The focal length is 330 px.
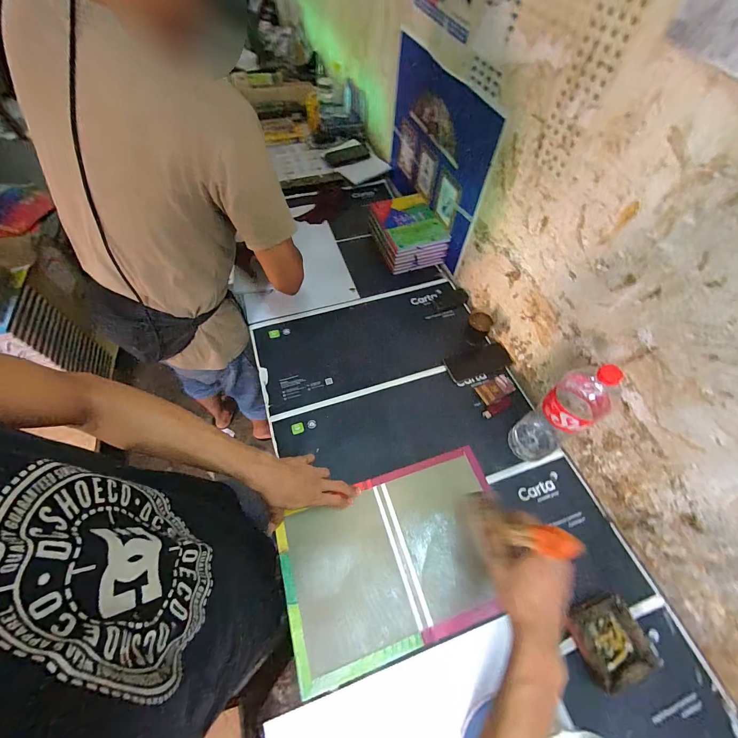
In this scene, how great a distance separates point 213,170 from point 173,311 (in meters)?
0.319

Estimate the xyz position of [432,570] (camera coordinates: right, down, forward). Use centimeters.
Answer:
(9.9, 31.1, 50.7)

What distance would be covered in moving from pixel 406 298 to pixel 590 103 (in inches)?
22.80

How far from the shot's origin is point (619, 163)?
0.509m

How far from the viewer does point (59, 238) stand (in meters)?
1.618

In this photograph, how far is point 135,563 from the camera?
0.275 m

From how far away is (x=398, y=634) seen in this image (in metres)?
0.463

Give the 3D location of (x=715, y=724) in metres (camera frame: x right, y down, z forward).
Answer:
(0.550, 0.564, 0.519)

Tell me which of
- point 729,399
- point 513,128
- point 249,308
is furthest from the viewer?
point 249,308

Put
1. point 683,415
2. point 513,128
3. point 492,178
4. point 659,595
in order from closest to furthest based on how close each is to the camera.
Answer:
point 683,415
point 659,595
point 513,128
point 492,178

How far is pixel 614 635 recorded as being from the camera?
1.798ft

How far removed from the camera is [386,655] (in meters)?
0.451

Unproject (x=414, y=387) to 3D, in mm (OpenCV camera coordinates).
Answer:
(117, 49, 840)

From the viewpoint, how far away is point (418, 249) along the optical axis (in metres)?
1.017

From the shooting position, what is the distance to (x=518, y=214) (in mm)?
735

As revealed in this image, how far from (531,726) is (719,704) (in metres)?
0.562

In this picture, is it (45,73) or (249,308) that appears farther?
(249,308)

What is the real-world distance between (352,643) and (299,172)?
145.0 centimetres

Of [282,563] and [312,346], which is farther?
[312,346]

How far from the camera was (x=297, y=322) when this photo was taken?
94.1 centimetres

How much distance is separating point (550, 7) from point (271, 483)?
90.9 centimetres

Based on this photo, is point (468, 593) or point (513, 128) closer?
point (468, 593)

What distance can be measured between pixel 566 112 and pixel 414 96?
0.688 metres
